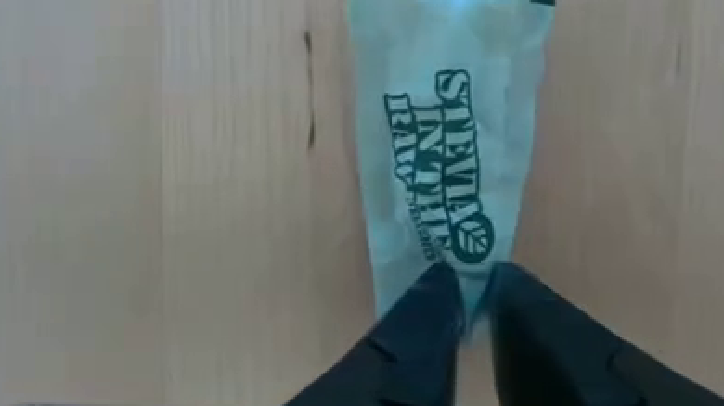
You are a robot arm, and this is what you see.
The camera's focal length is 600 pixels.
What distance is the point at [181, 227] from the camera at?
The range from the camera to the point at [181, 227] is 10.7 cm.

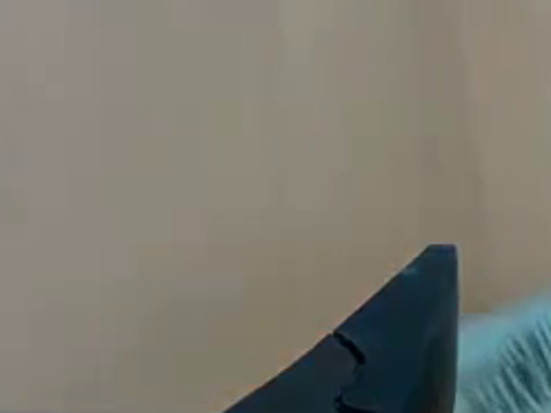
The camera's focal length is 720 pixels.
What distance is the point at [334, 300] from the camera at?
The range from the camera to the point at [334, 300] is 17.6 cm.

